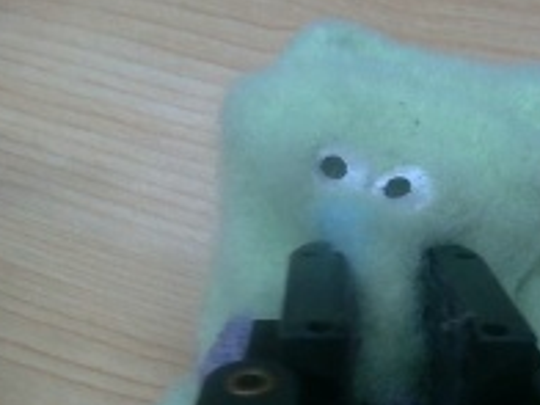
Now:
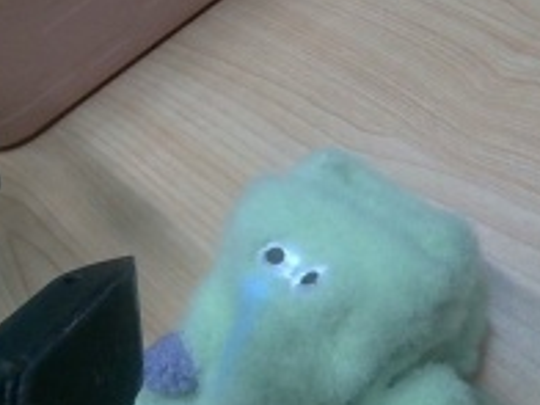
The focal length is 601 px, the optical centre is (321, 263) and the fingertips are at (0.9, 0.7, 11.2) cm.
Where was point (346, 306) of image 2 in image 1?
[466, 207]
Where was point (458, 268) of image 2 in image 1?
out of view
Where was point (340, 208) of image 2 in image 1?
[400, 85]
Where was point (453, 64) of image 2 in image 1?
out of view
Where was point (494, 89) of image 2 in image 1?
out of view
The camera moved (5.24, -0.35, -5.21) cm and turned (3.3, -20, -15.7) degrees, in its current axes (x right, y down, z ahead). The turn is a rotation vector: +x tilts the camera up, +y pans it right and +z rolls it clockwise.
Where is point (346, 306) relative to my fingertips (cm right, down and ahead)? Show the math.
In image 1: (466, 207)
Lens distortion: small
With the camera's turn undone = (466, 207) rotated by (-3.3, 20, 15.7) degrees = (724, 315)
Disparity in x = 724 - 346 = 378 px
Pixels from centre = 724 - 321 = 403 px
Depth = (focal length * move right - pixels from centre * move ahead) / disparity = (601 * 5.24 - 403 * (-5.21)) / 378 = (3149.24 - (-2099.63)) / 378 = 5248.87 / 378 = 13.9 cm
Right of the camera = (x - centre x) * depth / focal length = (346 - 321) * 13.9 / 601 = 0.6 cm
Down from the camera = (y - centre y) * depth / focal length = (306 - 263) * 13.9 / 601 = 1.0 cm
From the fingertips = (right, down, depth) - fingertips = (0.6, 1.0, 13.9) - (0.9, 0.7, 11.2) = (-0.3, 0.3, 2.7) cm
Between the fingers? no
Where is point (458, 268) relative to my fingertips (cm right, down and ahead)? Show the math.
In image 1: out of view, so can't triangulate
Depth by eye ~ 14.5 cm
Right of the camera = (x - centre x) * depth / focal length = (458 - 321) * 14.5 / 601 = 3.3 cm
Down from the camera = (y - centre y) * depth / focal length = (268 - 263) * 14.5 / 601 = 0.1 cm
From the fingertips = (right, down, depth) - fingertips = (3.3, 0.1, 14.5) - (0.9, 0.7, 11.2) = (2.4, -0.6, 3.3) cm
Between the fingers? no
